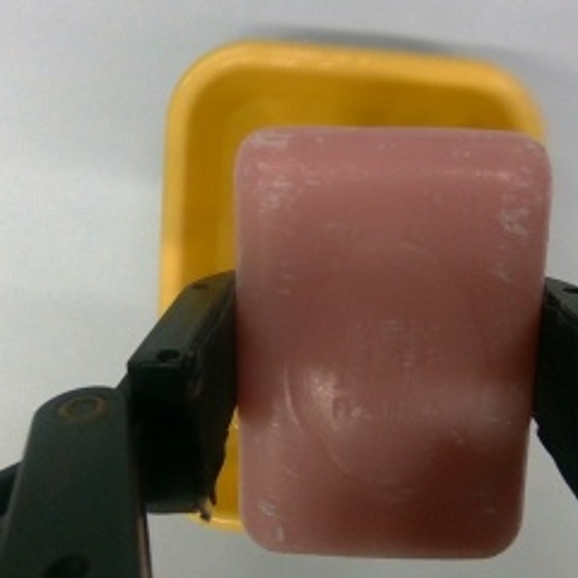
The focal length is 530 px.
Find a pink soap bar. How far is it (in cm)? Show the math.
Location: (393, 215)
Endpoints: (239, 343), (535, 343)
Apparent size = 535 - 239 = 296 px
Physical size ≈ 4.8 cm
Distance = focal length * physical size / apparent size = 530 * 4.8 / 296 = 8.6 cm
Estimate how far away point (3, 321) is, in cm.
17.9
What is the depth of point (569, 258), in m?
0.17
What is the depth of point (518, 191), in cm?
7.9
